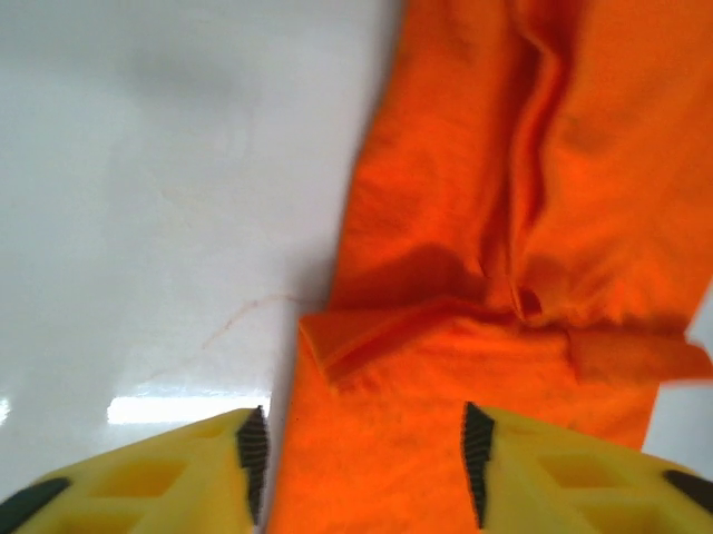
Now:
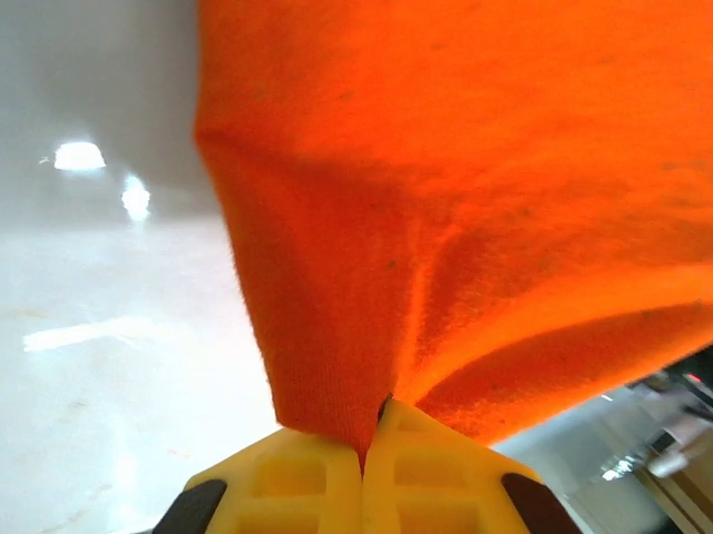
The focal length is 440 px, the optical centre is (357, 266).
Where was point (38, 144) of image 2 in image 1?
out of view
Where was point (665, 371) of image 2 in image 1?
out of view
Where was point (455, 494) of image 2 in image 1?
on the gripper
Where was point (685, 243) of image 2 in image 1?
out of view
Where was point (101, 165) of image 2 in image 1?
out of view
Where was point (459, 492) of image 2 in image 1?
on the gripper
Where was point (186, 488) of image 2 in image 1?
on the gripper
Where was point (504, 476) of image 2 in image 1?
on the gripper
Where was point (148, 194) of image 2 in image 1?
out of view
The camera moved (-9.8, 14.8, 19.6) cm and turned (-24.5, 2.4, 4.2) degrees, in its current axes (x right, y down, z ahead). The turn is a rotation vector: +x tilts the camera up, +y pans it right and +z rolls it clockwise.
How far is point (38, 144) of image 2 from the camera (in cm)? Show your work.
In image 1: out of view, so can't triangulate
Depth ≈ 7.8 cm
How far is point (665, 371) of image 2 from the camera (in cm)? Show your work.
In image 1: out of view, so can't triangulate
Depth ≈ 43.4 cm
